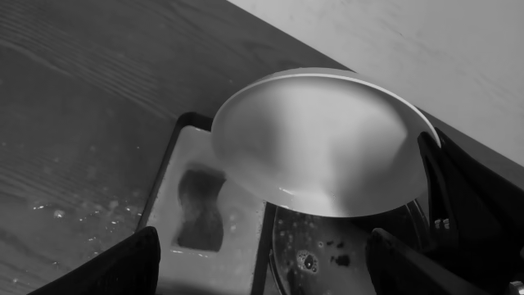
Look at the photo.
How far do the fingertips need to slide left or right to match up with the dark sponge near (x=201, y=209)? left by 9.7 cm
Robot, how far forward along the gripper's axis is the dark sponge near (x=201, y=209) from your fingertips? approx. 25.7 cm
